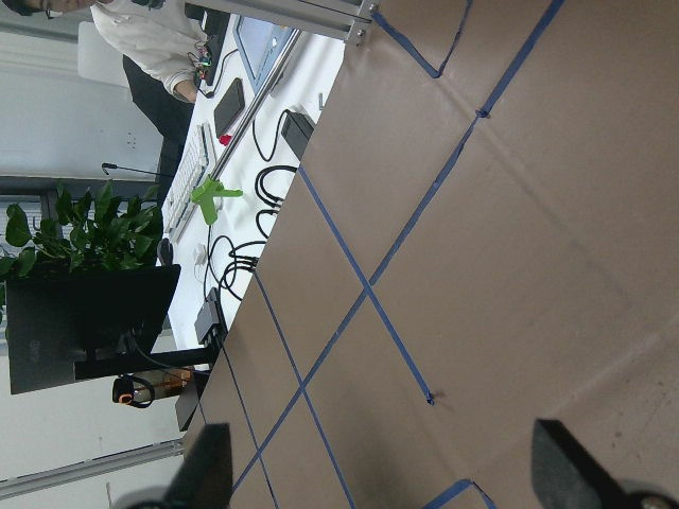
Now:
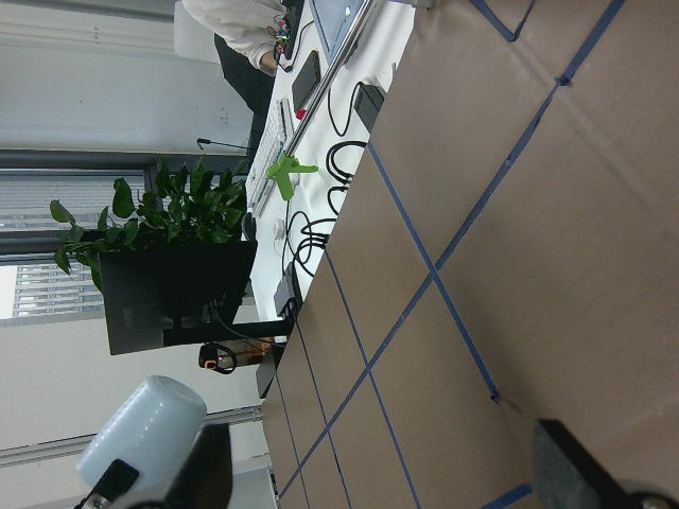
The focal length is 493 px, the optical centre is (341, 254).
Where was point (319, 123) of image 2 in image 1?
[244, 148]
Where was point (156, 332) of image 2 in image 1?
[65, 366]
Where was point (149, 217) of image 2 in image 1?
[47, 246]
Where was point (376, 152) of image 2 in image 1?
[307, 176]
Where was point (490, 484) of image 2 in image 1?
[428, 485]
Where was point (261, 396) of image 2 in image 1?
[182, 428]
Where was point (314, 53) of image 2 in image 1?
[238, 80]
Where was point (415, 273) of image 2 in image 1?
[349, 289]
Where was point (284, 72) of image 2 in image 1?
[205, 98]
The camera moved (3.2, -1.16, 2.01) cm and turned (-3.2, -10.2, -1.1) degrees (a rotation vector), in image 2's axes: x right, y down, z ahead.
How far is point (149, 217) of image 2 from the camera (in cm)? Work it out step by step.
Same point in image 1: (47, 246)
Lens distortion: small
With the camera's turn undone = (47, 246) rotated by (3.2, 10.2, 1.1) degrees = (155, 216)
Disparity in x = 155 - 149 = 6 px, too small to triangulate
Estimated depth ≈ 302.7 cm
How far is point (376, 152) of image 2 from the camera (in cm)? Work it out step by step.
Same point in image 1: (307, 176)
Lens distortion: small
With the camera's turn undone = (307, 176) rotated by (3.2, 10.2, 1.1) degrees = (397, 147)
Disparity in x = 397 - 376 = 21 px
Pixels from centre = 397 - 341 = 56 px
Depth = (focal length × move right - pixels from centre × move ahead) / disparity = (493 × 3.2 - 56 × 2.01) / 21 = (1577.6 - 112.56) / 21 = 1465.04 / 21 = 69.8 cm
